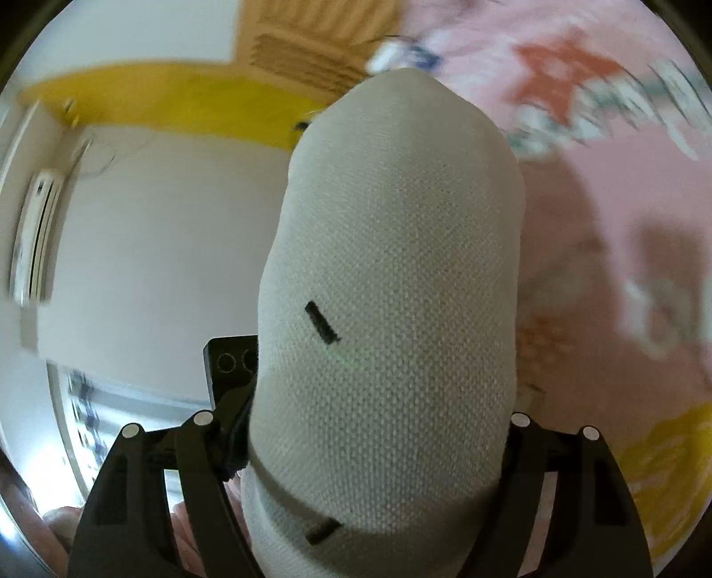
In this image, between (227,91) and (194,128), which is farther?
(194,128)

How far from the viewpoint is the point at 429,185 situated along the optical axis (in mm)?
78

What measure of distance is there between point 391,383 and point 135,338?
5.616ft

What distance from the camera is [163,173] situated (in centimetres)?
118.0

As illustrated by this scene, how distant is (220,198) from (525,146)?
1.571 metres

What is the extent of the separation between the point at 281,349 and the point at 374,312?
0.104 ft

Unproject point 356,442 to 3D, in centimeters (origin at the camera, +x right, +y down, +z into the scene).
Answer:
(0.0, 3.9, 6.3)

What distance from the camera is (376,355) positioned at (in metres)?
0.067

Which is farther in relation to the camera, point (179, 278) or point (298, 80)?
point (179, 278)

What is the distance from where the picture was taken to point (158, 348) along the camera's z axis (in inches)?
48.38

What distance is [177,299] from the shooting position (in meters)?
1.287

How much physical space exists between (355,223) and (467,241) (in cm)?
3.5

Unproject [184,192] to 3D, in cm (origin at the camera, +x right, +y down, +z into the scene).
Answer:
(-101.0, -58.4, 125.9)

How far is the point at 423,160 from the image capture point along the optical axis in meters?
0.080

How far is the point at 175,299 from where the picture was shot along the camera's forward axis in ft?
4.203

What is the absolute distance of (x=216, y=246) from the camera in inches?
54.17

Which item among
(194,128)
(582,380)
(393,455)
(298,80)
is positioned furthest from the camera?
(194,128)

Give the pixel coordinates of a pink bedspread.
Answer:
(623, 187)
